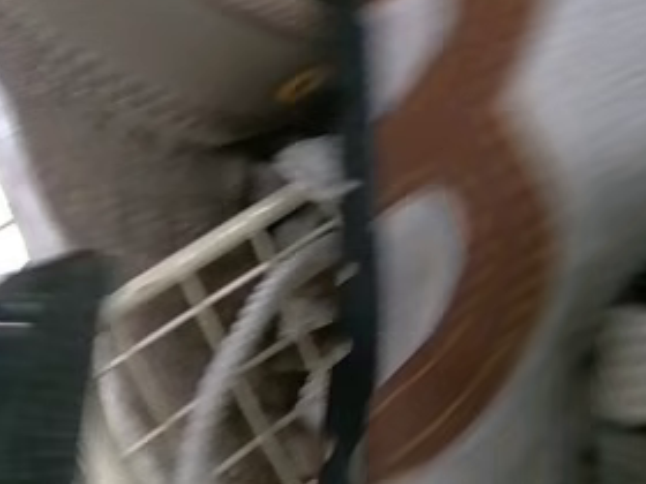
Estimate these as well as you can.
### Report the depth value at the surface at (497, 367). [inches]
~3.4 inches.

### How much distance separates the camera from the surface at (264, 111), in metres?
~0.134 metres.

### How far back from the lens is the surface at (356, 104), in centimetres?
~9.8 centimetres.

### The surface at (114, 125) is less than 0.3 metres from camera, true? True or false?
True.

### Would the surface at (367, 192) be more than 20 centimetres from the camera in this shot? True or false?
False.

